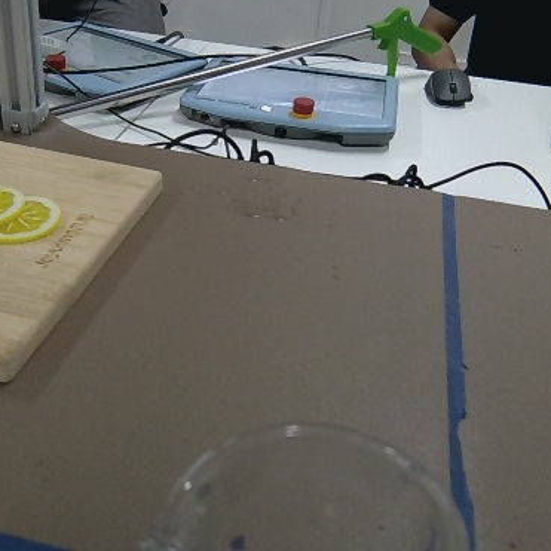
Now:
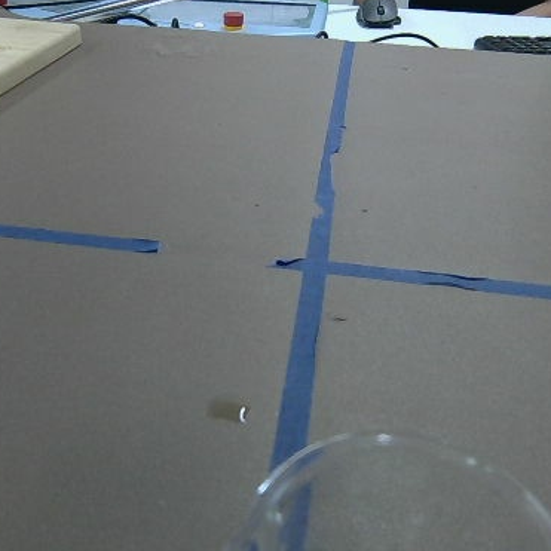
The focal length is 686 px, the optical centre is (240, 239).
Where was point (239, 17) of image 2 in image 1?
[310, 104]
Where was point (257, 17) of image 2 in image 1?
[325, 94]
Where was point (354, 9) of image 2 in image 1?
[421, 77]
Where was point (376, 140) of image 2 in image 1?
[504, 394]
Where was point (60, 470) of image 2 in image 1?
out of view
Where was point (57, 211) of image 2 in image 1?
[167, 532]
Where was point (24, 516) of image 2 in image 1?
out of view
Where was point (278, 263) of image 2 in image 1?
out of view
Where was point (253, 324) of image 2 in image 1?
out of view
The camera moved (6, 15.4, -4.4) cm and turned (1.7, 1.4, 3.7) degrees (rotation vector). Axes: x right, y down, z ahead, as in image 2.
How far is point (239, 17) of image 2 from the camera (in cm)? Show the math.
In image 1: (310, 104)
Lens distortion: small
Without the rotation = (310, 104) rotated by (-1.7, -1.4, -3.7) degrees = (285, 122)
Disparity in y = 122 - 17 = 105 px
Pixels from centre = 122 - 239 = -117 px
Depth = (focal length · move down - pixels from centre · move ahead) / disparity = (686 · 15.4 - (-117) · (-4.4)) / 105 = (10564.4 - 514.8) / 105 = 10049.6 / 105 = 95.7 cm
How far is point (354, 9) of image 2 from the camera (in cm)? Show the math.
In image 1: (421, 77)
Lens distortion: small
Without the rotation = (421, 77) rotated by (-1.7, -1.4, -3.7) degrees = (392, 89)
Disparity in y = 89 - 9 = 80 px
Pixels from centre = 89 - 239 = -150 px
Depth = (focal length · move down - pixels from centre · move ahead) / disparity = (686 · 15.4 - (-150) · (-4.4)) / 80 = (10564.4 - 660) / 80 = 9904.4 / 80 = 123.8 cm
